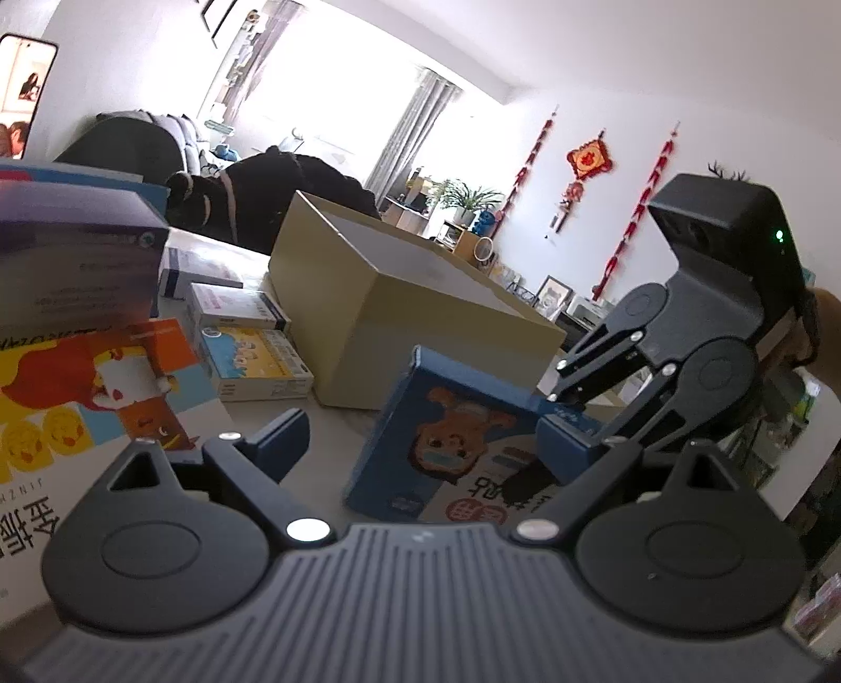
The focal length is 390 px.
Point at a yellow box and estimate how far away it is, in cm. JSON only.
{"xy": [366, 290], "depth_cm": 26.4}
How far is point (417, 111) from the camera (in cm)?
451.5
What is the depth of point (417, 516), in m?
0.205
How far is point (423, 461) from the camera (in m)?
0.189
